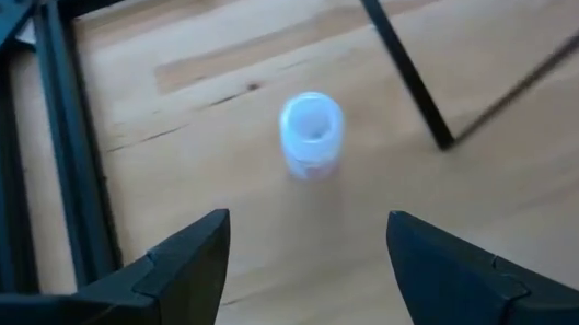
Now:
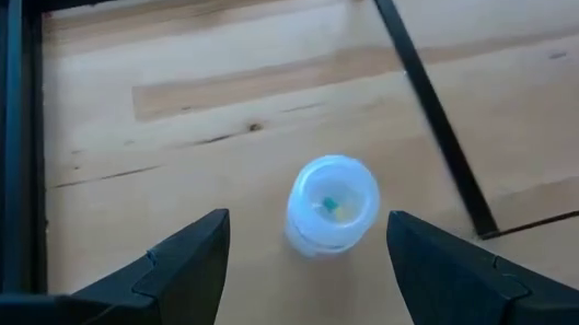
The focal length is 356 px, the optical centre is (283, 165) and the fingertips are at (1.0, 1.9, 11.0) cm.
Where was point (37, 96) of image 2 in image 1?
[82, 85]
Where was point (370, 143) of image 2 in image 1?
[348, 87]
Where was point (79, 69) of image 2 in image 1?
[109, 59]
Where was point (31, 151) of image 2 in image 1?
[86, 128]
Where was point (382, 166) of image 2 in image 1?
[359, 105]
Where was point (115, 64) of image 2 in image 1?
[136, 51]
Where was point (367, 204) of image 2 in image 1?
[334, 123]
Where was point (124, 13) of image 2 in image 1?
[136, 9]
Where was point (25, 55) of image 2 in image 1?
[68, 54]
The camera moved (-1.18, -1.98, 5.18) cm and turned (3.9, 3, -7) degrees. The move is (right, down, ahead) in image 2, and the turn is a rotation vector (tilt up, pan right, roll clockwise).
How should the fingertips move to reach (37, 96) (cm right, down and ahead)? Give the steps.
Match in image 1: (82, 85)
Lens distortion: small
Corrected for the turn = (82, 85) rotated by (-3.9, -3, 7) degrees = (70, 83)
Parallax in x = 70 − 37 = 33 px
Pixels from centre = 70 − 283 = -213 px
Depth = (focal length × move right − pixels from centre × move ahead) / parallax = (356 × (-1.18) − (-213) × 5.18) / 33 = (-420.08 − (-1103.34)) / 33 = 683.26 / 33 = 20.7 cm
Right of the camera ≈ -14.5 cm
Down from the camera ≈ -4.1 cm
Offset = (right, down, depth) − fingertips = (-14.5, -4.1, 20.7) − (1.0, 1.9, 11.0) = (-15.5, -6.0, 9.7) cm
Would closing now pinch that exact spot? no
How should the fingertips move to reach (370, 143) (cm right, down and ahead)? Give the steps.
Match in image 1: (348, 87)
Lens distortion: small
Corrected for the turn = (348, 87) rotated by (-3.9, -3, 7) degrees = (336, 120)
Parallax in x = 336 − 370 = -34 px
Pixels from centre = 336 − 283 = 53 px
Depth = (focal length × move right − pixels from centre × move ahead) / parallax = (356 × (-1.18) − 53 × 5.18) / (-34) = (-420.08 − 274.54) / (-34) = -694.62 / (-34) = 20.4 cm
Right of the camera = (x − centre x) × depth / focal length = (370 − 283) × 20.4 / 356 = 5.0 cm
Down from the camera = (y − centre y) × depth / focal length = (143 − 165) × 20.4 / 356 = -1.3 cm
Offset = (right, down, depth) − fingertips = (5.0, -1.3, 20.4) − (1.0, 1.9, 11.0) = (4.0, -3.2, 9.4) cm
Would closing now pinch that exact spot? no
